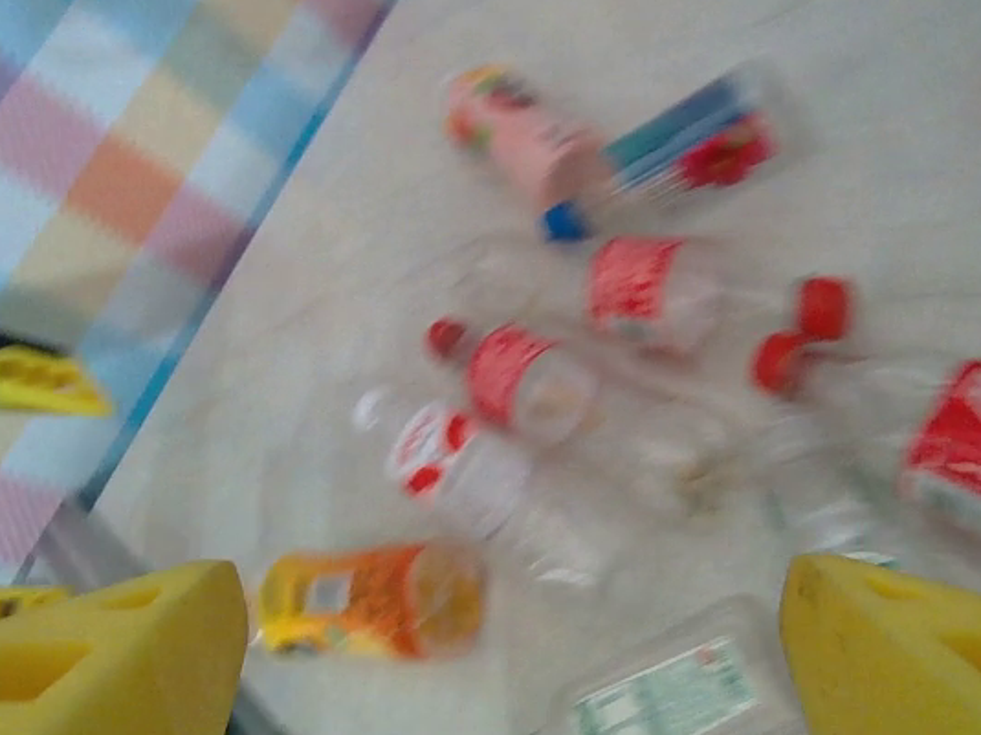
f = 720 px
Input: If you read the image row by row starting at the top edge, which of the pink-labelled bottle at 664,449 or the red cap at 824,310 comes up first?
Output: the red cap
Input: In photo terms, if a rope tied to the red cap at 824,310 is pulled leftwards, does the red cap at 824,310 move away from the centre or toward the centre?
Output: toward the centre
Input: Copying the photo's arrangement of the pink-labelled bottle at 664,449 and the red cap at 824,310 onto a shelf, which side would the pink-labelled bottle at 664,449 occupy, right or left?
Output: left
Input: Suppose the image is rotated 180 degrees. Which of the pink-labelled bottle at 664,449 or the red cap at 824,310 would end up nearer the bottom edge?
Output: the red cap
